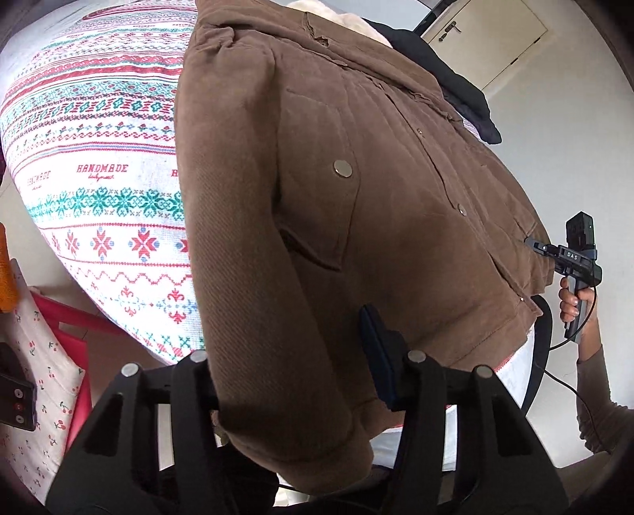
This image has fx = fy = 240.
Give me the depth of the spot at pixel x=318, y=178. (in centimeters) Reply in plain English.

The photo places the spot at pixel x=318, y=178 at a depth of 14.4 cm.

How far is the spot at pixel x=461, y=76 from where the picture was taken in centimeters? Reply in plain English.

Relative to the camera, the spot at pixel x=461, y=76 sits at a depth of 59.8 cm.

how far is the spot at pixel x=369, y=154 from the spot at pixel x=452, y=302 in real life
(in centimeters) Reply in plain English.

The estimated distance from the spot at pixel x=369, y=154 to the spot at pixel x=452, y=302 is 12.5 cm.

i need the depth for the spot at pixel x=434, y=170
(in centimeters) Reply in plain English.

From where the picture was taken, the spot at pixel x=434, y=170 is about 21.7 cm away.

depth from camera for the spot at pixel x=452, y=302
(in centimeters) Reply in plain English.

The spot at pixel x=452, y=302 appears at a camera distance of 14.0 cm.

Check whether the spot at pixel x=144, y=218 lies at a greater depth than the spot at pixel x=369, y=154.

nope

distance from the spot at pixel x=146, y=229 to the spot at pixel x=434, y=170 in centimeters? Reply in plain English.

distance from the spot at pixel x=146, y=229 to the spot at pixel x=434, y=170 is roughly 25.2 cm

